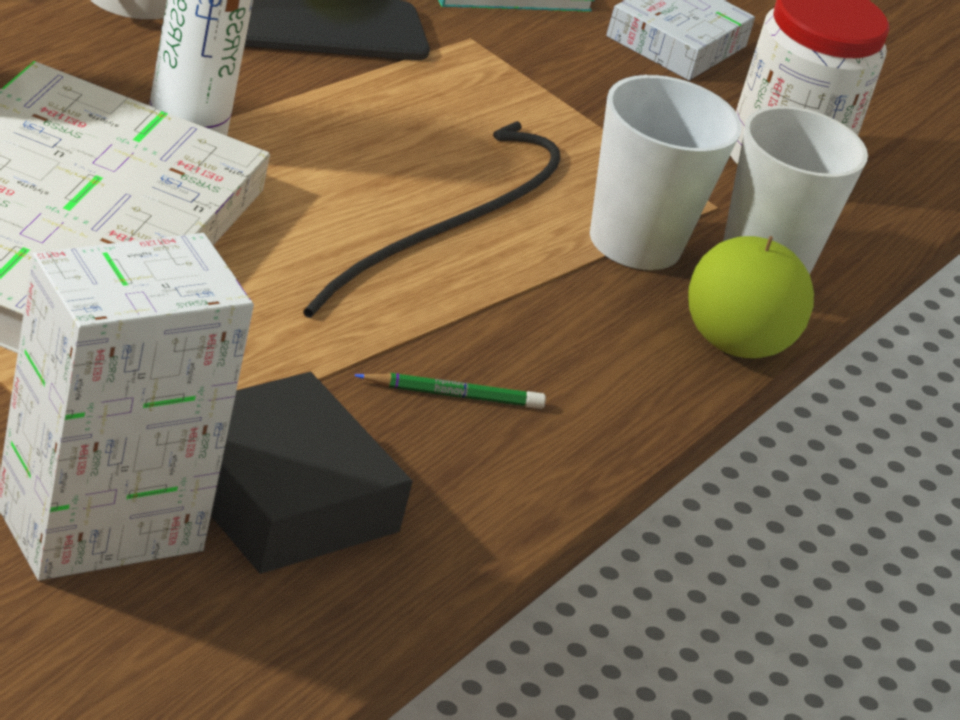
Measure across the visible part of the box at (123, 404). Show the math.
Real span ≈ 17.9 cm
Edge pixels: (100, 568), (148, 239)
Span in the image = √((148 - 100)² + (568 - 239)²) = 332 px
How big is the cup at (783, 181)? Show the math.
Real span ≈ 7.2 cm
Edge pixels: (738, 164), (843, 205)
Span in the image = √((843 - 738)² + (205 - 164)²) = 113 px
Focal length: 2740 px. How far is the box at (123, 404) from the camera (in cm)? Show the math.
Distance from the camera = focal length · real span / span in the image = 2740 · 17.9 / 332 = 147.7 cm
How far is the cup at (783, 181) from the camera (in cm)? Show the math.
Distance from the camera = focal length · real span / span in the image = 2740 · 7.2 / 113 = 174.6 cm
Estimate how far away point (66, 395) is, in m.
1.355
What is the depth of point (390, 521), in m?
1.508
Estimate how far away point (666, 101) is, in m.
1.790
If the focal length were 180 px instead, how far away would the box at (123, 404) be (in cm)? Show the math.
Distance from the camera = focal length · real span / span in the image = 180 · 17.9 / 332 = 9.7 cm
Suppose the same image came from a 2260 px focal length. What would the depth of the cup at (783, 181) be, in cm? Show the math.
Distance from the camera = focal length · real span / span in the image = 2260 · 7.2 / 113 = 144.0 cm
